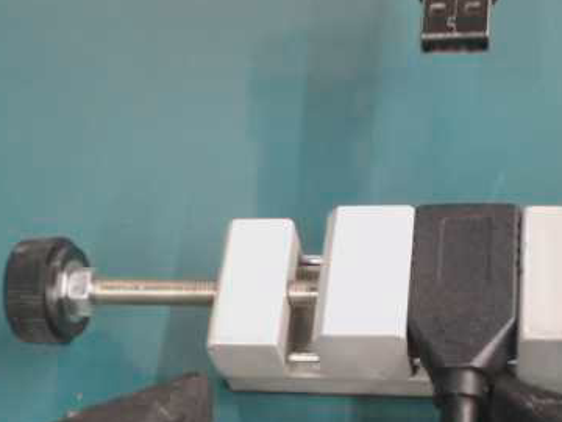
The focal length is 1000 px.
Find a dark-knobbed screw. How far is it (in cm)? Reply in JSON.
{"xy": [44, 288], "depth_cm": 16.0}
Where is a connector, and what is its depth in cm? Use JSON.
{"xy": [465, 272], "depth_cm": 14.4}
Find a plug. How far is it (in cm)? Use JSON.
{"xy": [461, 5], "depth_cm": 14.7}
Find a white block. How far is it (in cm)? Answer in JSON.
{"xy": [364, 288], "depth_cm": 14.6}
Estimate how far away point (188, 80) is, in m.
0.205
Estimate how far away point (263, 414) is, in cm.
16.7
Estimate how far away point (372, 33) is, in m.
0.204
